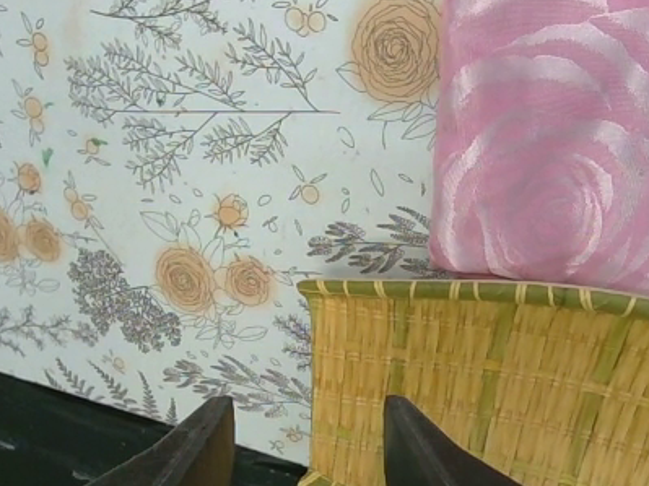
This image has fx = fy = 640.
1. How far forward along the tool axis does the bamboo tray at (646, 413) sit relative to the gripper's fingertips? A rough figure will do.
68 mm
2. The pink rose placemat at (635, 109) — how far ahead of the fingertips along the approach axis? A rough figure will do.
126 mm
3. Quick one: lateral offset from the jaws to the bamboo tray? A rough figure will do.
right by 146 mm
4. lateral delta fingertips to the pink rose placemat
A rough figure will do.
right by 117 mm
